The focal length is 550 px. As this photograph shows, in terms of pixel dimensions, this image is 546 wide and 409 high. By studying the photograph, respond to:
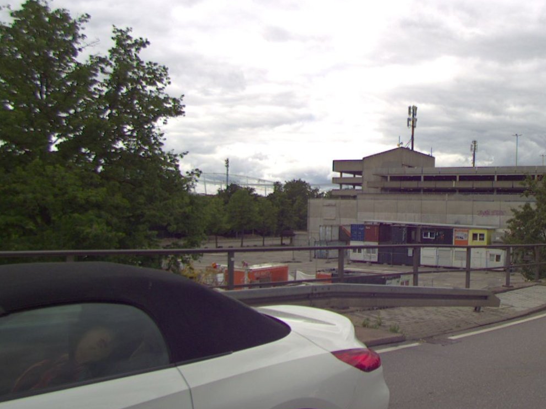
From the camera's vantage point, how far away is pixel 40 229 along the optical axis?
54.5 ft

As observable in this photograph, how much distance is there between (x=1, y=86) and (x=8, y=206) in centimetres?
316

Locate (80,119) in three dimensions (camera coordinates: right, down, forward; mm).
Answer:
(-5458, -2339, 16824)

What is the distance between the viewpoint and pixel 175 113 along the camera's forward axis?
19126 millimetres

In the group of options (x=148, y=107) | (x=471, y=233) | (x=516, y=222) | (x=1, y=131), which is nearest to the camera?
(x=1, y=131)

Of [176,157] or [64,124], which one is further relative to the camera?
[176,157]

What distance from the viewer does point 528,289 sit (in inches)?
485

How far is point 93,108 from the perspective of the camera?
1911 centimetres

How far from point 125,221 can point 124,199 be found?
1.83 m

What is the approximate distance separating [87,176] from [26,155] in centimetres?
171

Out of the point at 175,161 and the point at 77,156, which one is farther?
the point at 175,161

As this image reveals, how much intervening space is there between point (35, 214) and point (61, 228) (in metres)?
5.20

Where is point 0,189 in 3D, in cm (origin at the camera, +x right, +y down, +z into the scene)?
(-719, -35, 1580)

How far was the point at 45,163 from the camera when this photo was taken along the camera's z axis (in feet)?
54.5

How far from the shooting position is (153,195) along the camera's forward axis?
17770 mm

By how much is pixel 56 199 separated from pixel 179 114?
5.16m

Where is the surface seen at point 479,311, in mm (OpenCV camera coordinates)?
(3672, 1822, 9292)

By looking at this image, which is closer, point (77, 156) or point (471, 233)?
point (77, 156)

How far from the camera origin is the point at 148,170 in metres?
18.6

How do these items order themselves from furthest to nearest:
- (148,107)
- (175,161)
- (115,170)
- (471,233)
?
1. (471,233)
2. (175,161)
3. (148,107)
4. (115,170)

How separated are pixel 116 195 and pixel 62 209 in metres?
2.89

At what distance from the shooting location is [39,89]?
59.1 ft

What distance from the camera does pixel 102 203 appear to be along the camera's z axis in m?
17.4
